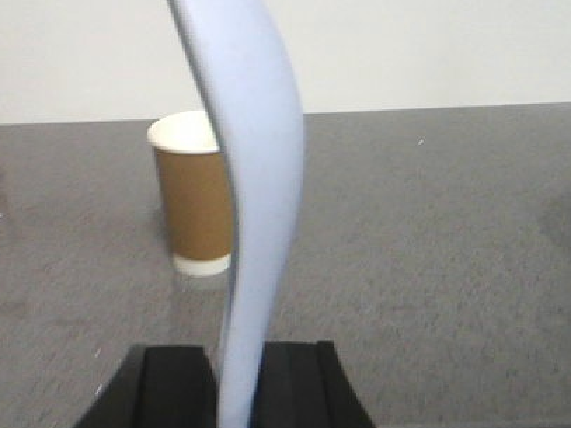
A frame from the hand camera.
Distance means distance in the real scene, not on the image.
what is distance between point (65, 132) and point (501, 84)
Roughly 608 mm.
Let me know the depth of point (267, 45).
Point (267, 45) sits about 103 mm away.
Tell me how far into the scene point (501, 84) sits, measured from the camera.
It's 1005 mm away.
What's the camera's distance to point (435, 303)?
It's roughly 595 mm from the lens.
